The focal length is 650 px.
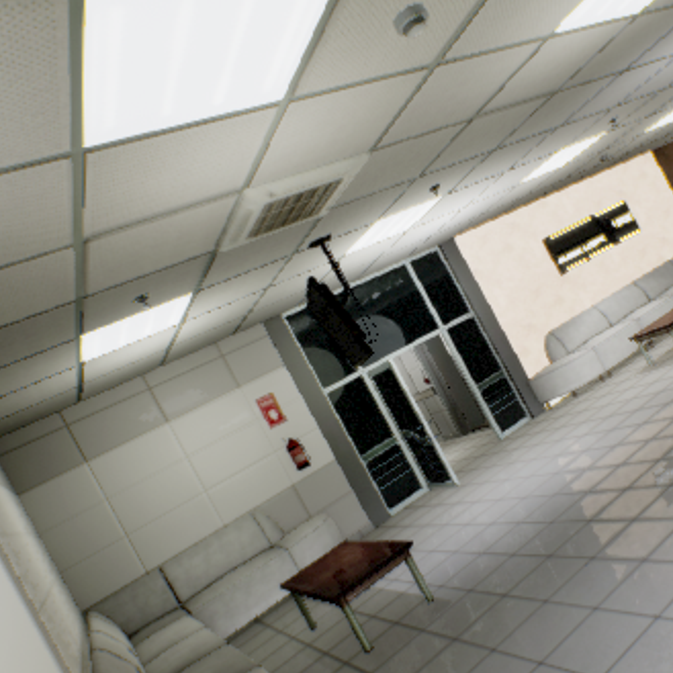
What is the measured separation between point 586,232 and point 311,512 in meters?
7.29

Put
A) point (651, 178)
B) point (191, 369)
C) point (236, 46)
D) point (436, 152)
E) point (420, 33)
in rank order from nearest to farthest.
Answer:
1. point (236, 46)
2. point (420, 33)
3. point (436, 152)
4. point (191, 369)
5. point (651, 178)

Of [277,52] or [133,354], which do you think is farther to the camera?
[133,354]

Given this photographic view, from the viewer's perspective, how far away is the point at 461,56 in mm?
3855

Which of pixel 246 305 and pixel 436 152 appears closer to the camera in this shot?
pixel 436 152

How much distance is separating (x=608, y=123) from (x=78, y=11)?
733 centimetres

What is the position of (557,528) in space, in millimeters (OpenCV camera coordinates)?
(1886, 1630, 5294)

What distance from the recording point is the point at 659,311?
1084cm

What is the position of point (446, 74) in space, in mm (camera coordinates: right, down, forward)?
(700, -1608, 3987)

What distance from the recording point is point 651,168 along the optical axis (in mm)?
13091

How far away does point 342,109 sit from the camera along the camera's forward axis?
377cm

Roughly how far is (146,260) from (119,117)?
1.90 m

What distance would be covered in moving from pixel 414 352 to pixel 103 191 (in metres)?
9.98

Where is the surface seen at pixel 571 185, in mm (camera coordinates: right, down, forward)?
(4530, -2891, 11989)

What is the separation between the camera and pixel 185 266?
5.22 metres

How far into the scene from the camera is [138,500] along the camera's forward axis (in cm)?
836

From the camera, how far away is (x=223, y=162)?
3725mm

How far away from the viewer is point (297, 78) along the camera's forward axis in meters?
3.22

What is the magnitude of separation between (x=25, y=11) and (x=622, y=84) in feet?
19.7

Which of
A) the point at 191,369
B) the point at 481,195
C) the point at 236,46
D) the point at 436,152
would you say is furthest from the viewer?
the point at 191,369

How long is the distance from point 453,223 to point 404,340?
6.42 feet

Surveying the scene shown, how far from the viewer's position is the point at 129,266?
463cm

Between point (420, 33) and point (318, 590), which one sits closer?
point (420, 33)
